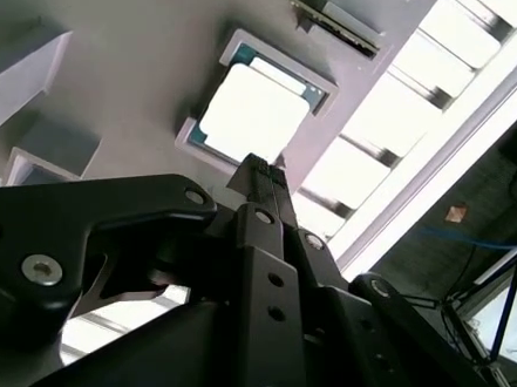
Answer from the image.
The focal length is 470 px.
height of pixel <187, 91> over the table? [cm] 0.0
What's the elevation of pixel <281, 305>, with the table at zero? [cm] 16.4
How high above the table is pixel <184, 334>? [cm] 17.4
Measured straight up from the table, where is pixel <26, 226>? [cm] 16.2
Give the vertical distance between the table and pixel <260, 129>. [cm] 1.5
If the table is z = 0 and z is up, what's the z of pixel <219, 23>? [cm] 0.0
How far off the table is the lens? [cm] 23.1
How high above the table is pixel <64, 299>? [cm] 17.6
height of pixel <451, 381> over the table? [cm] 16.7
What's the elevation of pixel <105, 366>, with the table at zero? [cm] 18.6
